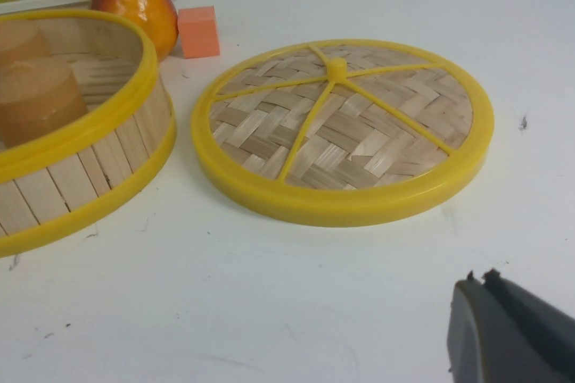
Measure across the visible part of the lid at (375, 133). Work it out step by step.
Real size ~ 20.6 cm
Opposite edges: (192, 133), (491, 133)
Size in the image = 491 - 192 = 299 px
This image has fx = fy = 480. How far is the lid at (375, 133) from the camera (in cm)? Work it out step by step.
Depth = focal length * real size / size in the image = 480 * 20.6 / 299 = 33.1 cm
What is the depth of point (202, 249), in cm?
29.4
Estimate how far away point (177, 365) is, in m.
0.240
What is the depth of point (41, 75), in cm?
32.0
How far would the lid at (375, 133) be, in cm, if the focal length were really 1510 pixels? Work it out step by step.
Depth = focal length * real size / size in the image = 1510 * 20.6 / 299 = 104.0 cm
